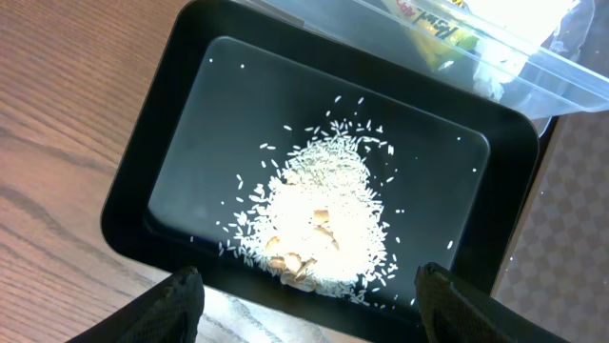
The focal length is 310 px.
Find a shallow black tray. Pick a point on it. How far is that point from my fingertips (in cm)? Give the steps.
Where the fingertips would meet: at (303, 281), depth ≈ 9.5 cm
Shallow black tray: at (185, 158), depth ≈ 24.3 cm
Ahead = object depth − fingertip depth = 24.3 − 9.5 = 14.8 cm
Right of the fingertips ≈ -9.5 cm
Down from the fingertips ≈ -4.4 cm
Distance = √(ahead² + right² + down²) = √(14.8² + (-9.5)² + (-4.4)²) = 18.1 cm
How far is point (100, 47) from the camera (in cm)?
24.4
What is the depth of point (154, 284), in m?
0.243
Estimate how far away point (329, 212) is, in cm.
24.4
